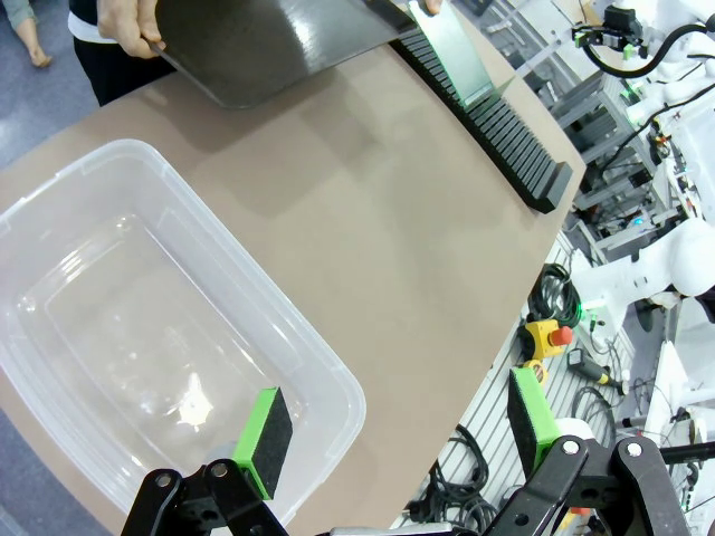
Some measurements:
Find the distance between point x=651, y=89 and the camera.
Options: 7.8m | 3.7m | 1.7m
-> 1.7m
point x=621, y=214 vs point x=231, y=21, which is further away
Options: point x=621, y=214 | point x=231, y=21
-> point x=621, y=214
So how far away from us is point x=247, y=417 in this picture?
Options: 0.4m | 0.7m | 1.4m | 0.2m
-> 0.4m
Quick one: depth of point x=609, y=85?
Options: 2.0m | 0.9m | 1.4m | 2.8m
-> 2.0m
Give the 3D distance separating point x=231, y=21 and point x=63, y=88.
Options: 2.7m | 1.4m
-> 1.4m
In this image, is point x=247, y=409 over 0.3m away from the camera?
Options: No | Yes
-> Yes
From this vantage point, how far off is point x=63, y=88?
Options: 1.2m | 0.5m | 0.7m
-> 1.2m
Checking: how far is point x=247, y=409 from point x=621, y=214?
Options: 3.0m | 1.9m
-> 3.0m
